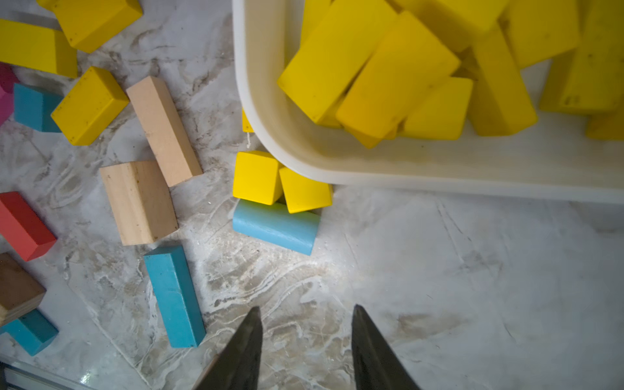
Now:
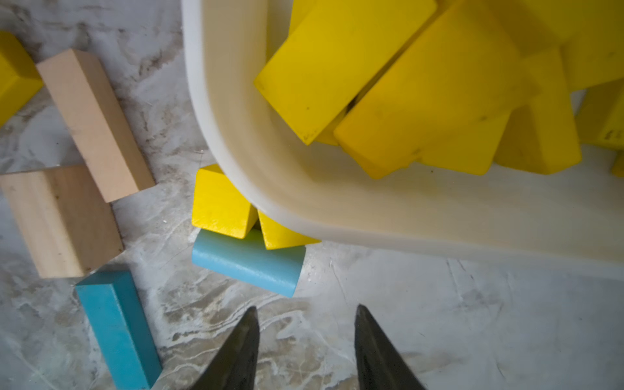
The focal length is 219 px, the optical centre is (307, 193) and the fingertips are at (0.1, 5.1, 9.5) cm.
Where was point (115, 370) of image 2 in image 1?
[170, 331]
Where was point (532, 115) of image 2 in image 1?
[488, 87]
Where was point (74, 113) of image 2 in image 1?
[149, 121]
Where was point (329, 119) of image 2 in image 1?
[330, 102]
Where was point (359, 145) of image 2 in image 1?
[354, 121]
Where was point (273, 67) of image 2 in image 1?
[291, 68]
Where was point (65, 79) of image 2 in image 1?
[144, 97]
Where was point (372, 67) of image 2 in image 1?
[358, 61]
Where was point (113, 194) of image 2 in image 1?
[174, 180]
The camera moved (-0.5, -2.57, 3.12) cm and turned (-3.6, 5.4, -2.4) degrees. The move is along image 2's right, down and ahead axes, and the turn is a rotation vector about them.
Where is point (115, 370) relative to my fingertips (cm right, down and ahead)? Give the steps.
Match in image 1: (170, 331)
Lens distortion: small
With the camera's turn undone = (170, 331) rotated by (3.6, -5.4, 2.4) degrees = (140, 315)
Parallax in y = 315 - 370 = -55 px
Pixels from centre = 315 - 193 = 122 px
Depth = (focal length * move down - pixels from centre * move ahead) / parallax = (219 * (-2.57) - 122 * 3.12) / (-55) = (-562.83 - 380.64) / (-55) = -943.47 / (-55) = 17.2 cm
Right of the camera: about -15.2 cm
Down from the camera: about 13.0 cm
Offset = (right, down, depth) - fingertips = (-15.2, 13.0, 17.2) - (0.1, 5.1, 9.5) = (-15.3, 7.9, 7.7) cm
Would the fingertips close on that exact spot? no
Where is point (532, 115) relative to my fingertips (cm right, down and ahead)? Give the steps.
Match in image 1: (488, 87)
Lens distortion: small
With the camera's turn undone = (488, 87) rotated by (3.6, -5.4, 2.4) degrees = (465, 85)
Parallax in x = 465 - 532 = -67 px
Pixels from centre = 465 - 307 = 158 px
Depth = (focal length * move right - pixels from centre * move ahead) / parallax = (219 * (-0.5) - 158 * 3.12) / (-67) = (-109.5 - 492.96) / (-67) = -602.46 / (-67) = 9.0 cm
Right of the camera: about 9.3 cm
Down from the camera: about -3.0 cm
Offset = (right, down, depth) - fingertips = (9.3, -3.0, 9.0) - (0.1, 5.1, 9.5) = (9.2, -8.1, -0.5) cm
Would the fingertips close on that exact spot? no
